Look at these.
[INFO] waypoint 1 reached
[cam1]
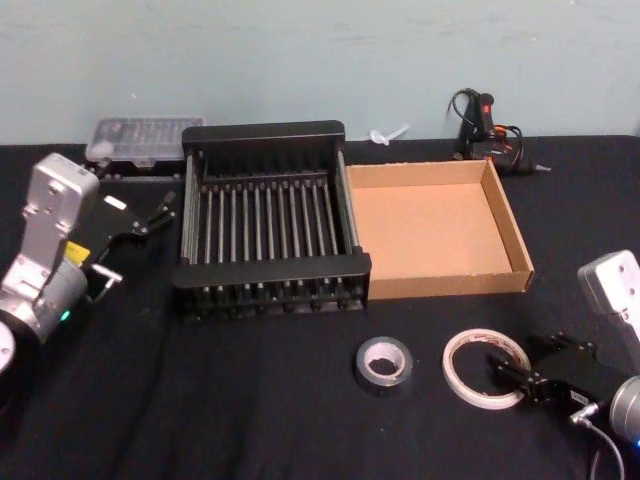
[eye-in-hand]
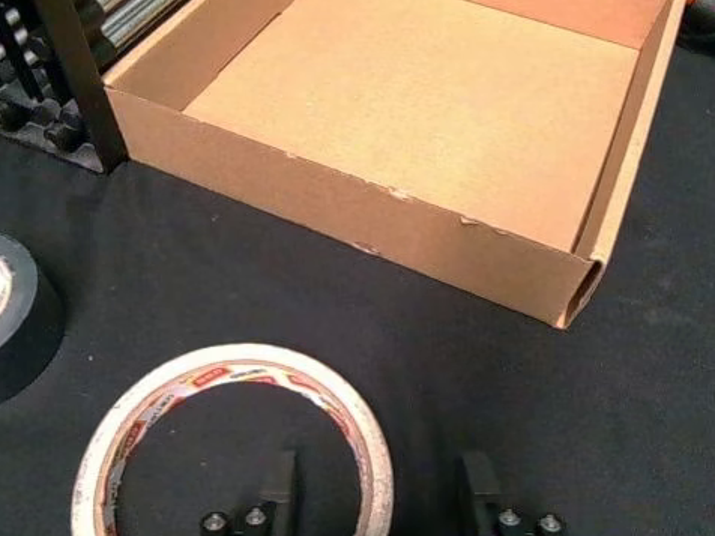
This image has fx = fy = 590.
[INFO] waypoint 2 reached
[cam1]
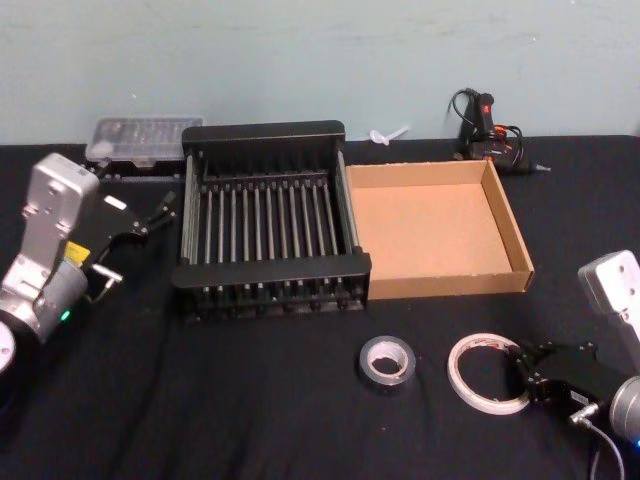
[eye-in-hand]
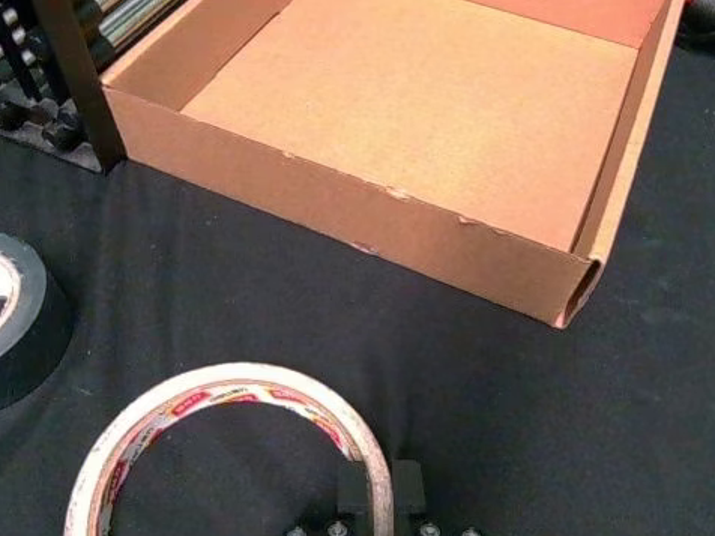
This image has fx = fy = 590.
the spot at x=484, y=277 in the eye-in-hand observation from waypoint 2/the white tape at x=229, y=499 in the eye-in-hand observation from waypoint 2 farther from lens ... the spot at x=484, y=277 in the eye-in-hand observation from waypoint 2
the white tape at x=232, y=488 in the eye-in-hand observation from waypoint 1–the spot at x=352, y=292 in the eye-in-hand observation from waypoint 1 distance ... 0.08 metres
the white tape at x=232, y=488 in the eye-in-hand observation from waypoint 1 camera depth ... 0.18 metres
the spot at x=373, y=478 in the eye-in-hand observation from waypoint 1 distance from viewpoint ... 0.17 metres
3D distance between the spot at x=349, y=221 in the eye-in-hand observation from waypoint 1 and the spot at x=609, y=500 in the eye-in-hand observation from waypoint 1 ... 0.13 metres
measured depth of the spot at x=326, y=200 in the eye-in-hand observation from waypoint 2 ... 0.22 metres
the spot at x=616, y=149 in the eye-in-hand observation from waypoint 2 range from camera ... 0.24 metres
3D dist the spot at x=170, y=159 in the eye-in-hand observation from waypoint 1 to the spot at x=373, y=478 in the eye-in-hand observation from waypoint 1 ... 0.16 metres
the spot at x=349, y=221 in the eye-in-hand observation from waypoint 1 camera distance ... 0.22 metres
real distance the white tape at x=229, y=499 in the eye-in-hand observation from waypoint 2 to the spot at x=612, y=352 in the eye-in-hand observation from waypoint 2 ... 0.14 metres
